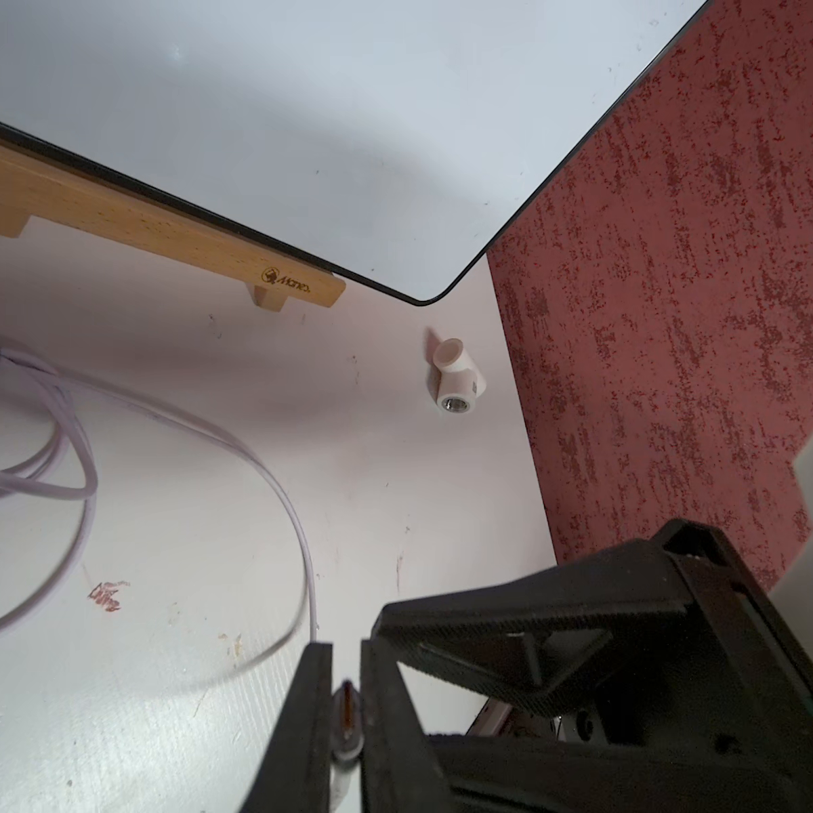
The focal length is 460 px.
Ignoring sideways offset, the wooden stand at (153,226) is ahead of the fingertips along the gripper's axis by 0.157 metres.
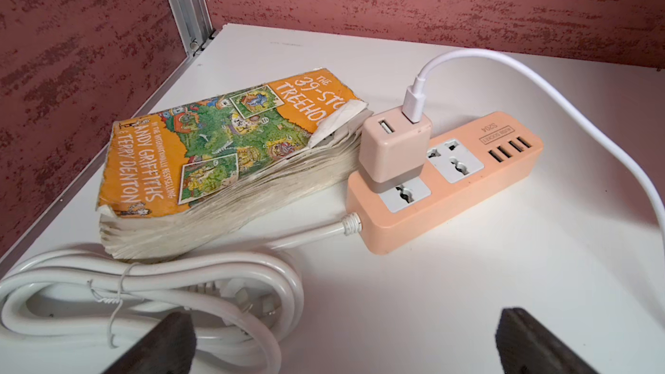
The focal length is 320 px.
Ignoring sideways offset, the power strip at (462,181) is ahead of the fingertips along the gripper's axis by 0.131 metres.
